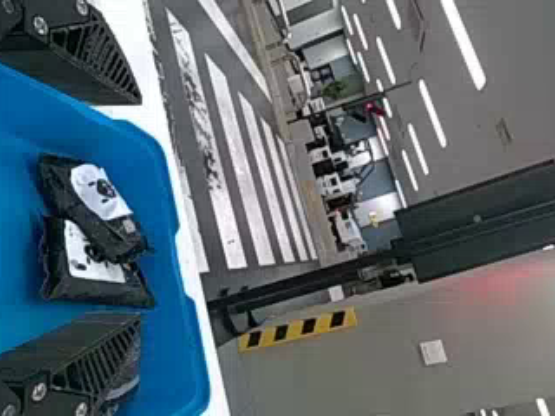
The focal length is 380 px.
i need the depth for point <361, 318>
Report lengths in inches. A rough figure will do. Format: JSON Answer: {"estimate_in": 91}
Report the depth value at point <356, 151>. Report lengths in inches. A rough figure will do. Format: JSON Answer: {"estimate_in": 403}
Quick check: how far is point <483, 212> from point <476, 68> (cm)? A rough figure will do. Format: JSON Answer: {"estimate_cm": 328}
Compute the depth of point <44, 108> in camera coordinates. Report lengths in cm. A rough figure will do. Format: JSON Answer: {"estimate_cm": 34}
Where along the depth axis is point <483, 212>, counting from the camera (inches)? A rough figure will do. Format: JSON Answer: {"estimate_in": 61}
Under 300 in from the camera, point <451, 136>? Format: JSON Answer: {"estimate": true}
